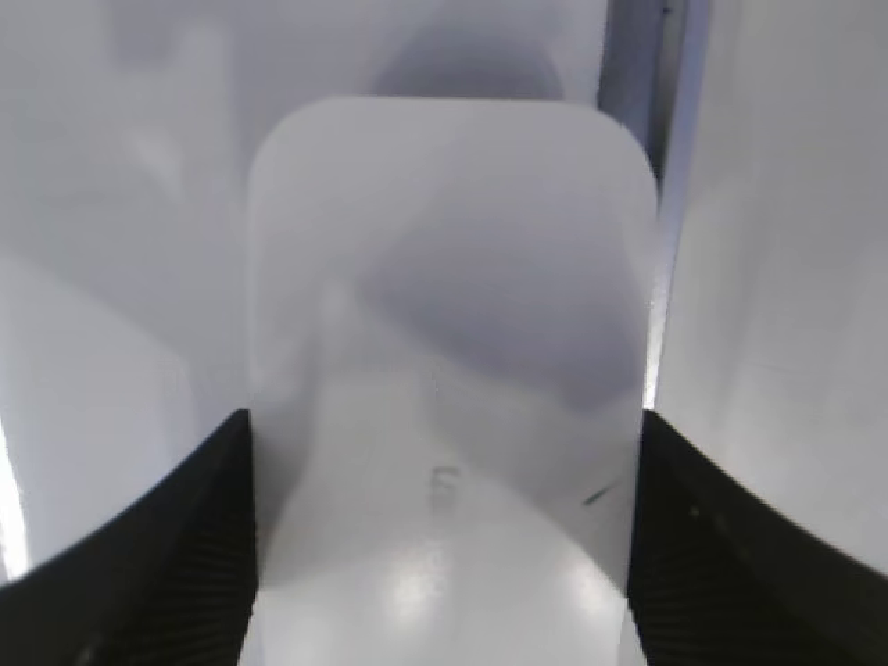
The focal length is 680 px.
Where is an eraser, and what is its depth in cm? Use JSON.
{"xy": [451, 361], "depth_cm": 10.5}
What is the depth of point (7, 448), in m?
0.149
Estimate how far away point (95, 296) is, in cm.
13.8
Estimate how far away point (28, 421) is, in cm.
14.7
